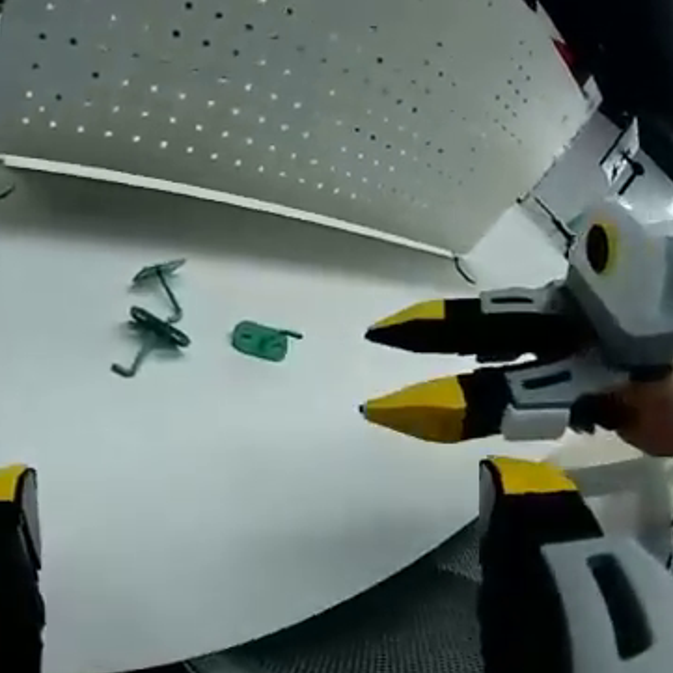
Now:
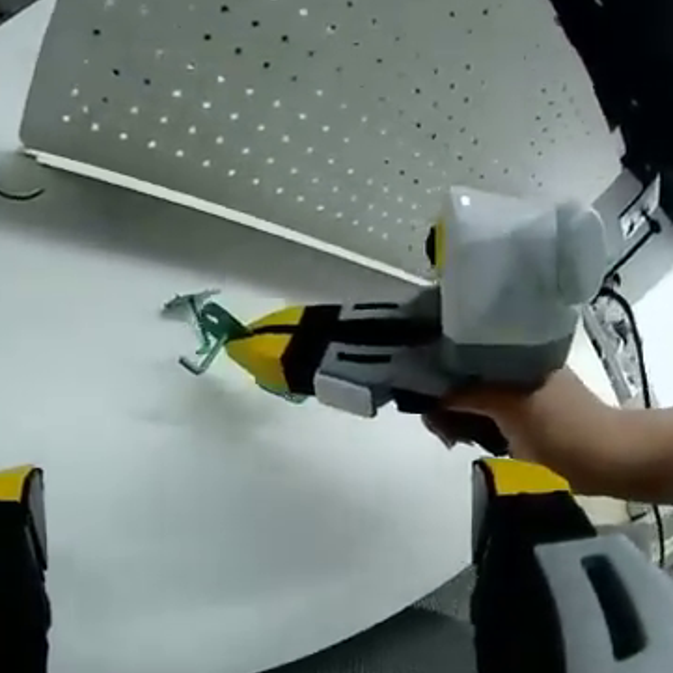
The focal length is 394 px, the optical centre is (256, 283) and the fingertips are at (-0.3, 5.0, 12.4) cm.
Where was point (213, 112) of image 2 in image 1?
[163, 95]
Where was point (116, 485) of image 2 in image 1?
[103, 463]
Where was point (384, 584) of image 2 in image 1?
[385, 543]
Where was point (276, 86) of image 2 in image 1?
[232, 67]
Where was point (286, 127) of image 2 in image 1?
[244, 103]
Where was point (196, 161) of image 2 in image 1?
[154, 144]
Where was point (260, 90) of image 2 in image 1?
[215, 72]
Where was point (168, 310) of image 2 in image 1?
[137, 284]
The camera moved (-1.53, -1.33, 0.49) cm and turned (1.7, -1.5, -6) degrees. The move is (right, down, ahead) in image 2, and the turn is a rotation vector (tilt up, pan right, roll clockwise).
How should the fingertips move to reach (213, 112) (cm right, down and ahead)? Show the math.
Match in image 1: (163, 95)
Lens distortion: too large to triangulate
Depth by eye ≈ 29.7 cm
Right of the camera ≈ -3.5 cm
Down from the camera ≈ -13.9 cm
Offset = (right, down, depth) - fingertips = (-3.5, -13.9, 29.7) - (-0.3, 5.0, 12.4) = (-3.2, -18.9, 17.3) cm
Is that point where the fingertips would close? no
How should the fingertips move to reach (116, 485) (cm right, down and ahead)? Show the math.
Match in image 1: (103, 463)
Lens distortion: too large to triangulate
Depth by eye ≈ 18.5 cm
Right of the camera ≈ -7.6 cm
Down from the camera ≈ 11.0 cm
Offset = (right, down, depth) - fingertips = (-7.6, 11.0, 18.5) - (-0.3, 5.0, 12.4) = (-7.3, 6.0, 6.1) cm
Is that point where the fingertips would close? no
